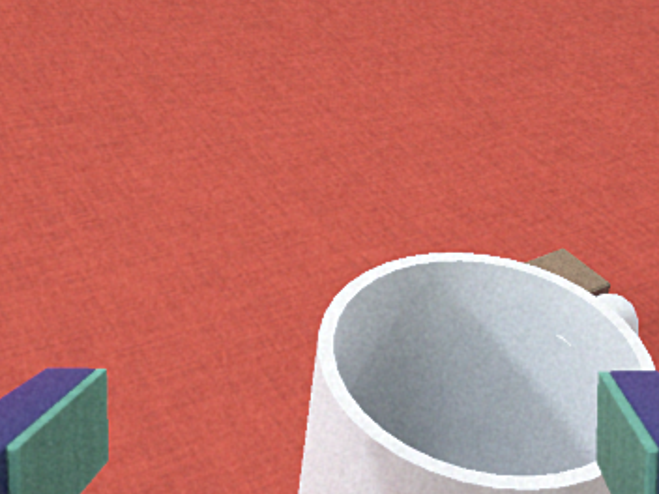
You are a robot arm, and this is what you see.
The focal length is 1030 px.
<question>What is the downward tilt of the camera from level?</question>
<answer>35°</answer>
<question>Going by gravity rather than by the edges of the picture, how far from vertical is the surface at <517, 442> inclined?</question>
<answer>0°</answer>
